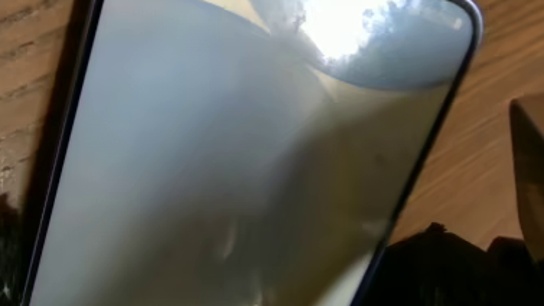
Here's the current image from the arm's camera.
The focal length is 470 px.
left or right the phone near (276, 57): Right.
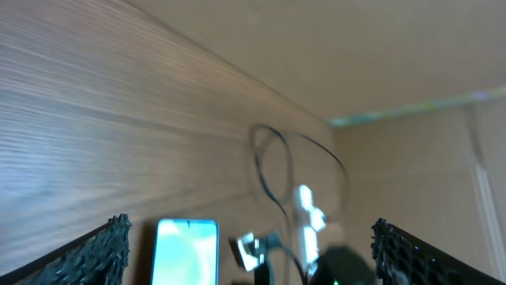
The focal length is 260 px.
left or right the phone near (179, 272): Left.
